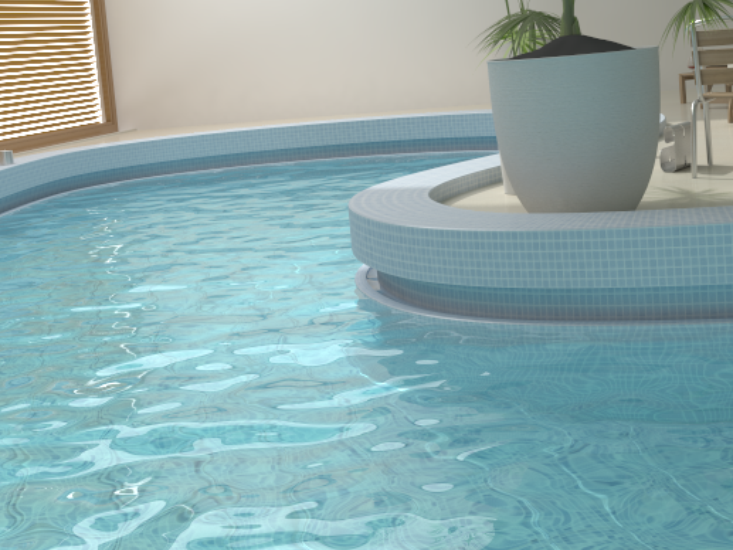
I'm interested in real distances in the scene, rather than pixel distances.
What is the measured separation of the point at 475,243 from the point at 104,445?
5.24ft

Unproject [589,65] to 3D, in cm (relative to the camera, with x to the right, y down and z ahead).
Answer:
(82, -77, 462)

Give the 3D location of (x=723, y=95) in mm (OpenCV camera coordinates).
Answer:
(1679, -847, 5969)

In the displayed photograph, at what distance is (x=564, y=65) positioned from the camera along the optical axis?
463 cm

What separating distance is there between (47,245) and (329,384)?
3958 mm

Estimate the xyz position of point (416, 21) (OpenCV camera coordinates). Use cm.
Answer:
(53, -270, 1333)

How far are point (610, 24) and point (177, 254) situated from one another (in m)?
7.57

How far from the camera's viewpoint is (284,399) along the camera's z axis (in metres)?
3.74

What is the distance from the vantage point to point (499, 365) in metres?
3.92

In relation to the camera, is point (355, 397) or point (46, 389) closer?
point (355, 397)

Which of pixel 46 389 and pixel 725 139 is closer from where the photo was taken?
pixel 46 389

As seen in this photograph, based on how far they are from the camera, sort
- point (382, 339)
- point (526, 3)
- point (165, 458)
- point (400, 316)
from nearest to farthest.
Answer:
point (165, 458), point (382, 339), point (400, 316), point (526, 3)

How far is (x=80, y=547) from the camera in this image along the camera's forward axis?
272 centimetres

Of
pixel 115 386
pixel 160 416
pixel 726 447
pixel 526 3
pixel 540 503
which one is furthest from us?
pixel 526 3

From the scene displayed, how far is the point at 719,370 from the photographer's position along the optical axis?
3.68m

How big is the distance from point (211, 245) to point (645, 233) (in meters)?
3.15

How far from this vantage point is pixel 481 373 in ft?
12.6

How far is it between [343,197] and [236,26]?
5.97m

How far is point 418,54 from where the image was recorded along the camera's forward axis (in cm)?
1339

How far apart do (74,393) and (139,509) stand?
1.15 metres

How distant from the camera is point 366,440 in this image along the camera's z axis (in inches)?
130

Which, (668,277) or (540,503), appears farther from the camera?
(668,277)

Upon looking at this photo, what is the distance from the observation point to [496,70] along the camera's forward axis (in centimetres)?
482
